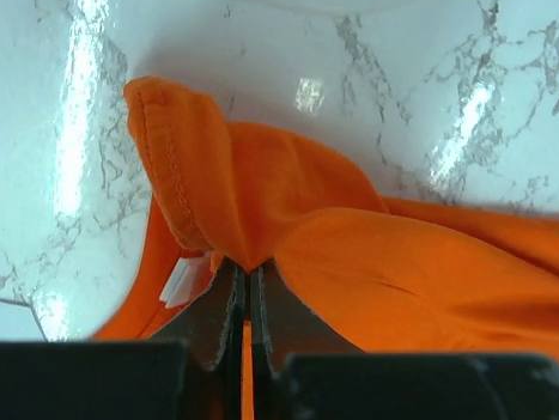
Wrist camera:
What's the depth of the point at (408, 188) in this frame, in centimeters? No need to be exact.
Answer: approximately 23 centimeters
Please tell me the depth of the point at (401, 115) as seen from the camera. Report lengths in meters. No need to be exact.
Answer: approximately 0.21 meters
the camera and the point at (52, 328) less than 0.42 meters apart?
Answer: yes
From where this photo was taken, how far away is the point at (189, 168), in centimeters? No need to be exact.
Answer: approximately 15 centimeters
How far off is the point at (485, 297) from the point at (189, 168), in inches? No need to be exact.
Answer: approximately 7 inches
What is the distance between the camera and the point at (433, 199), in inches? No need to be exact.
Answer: approximately 9 inches
